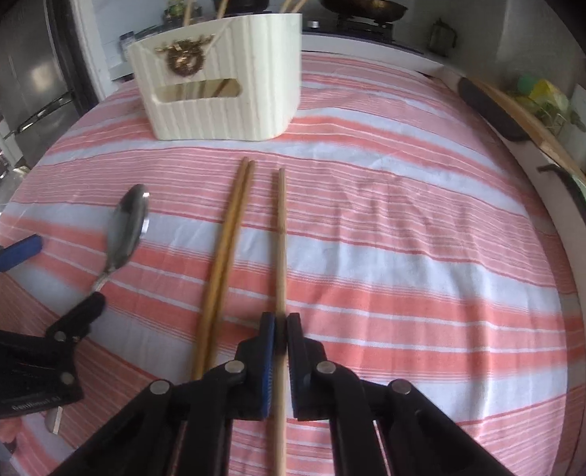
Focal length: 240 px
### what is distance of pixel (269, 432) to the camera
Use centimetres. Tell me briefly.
Looks like 8.7 cm.

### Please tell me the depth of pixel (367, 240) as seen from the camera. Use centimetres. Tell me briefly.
Maybe 15.2 cm.

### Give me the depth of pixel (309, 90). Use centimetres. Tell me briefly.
About 29.8 cm.

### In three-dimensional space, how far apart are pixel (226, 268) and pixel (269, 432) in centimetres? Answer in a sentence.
I get 9.3 cm.

